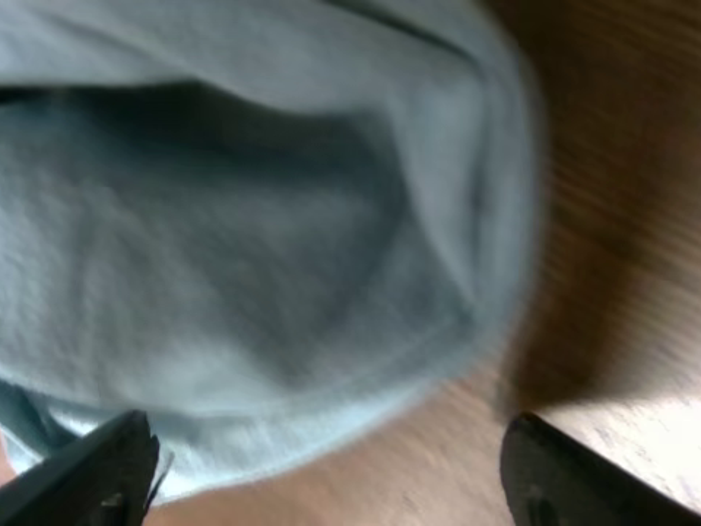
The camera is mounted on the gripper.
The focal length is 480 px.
Query: find the forward offset of the T-shirt seen at (x=200, y=233) from the fingertips along the approach axis
(1) 1.3 inches
(2) 0.7 inches
Result: 2
Query: In the left-right direction, how far is the T-shirt seen at (x=200, y=233) from the fingers?
(1) left: 1.0 inches
(2) right: 1.0 inches
Result: 1
Query: For pointing straight at the T-shirt seen at (x=200, y=233), is the needed shift up or down in the camera frame?
(1) down
(2) up
Result: 2
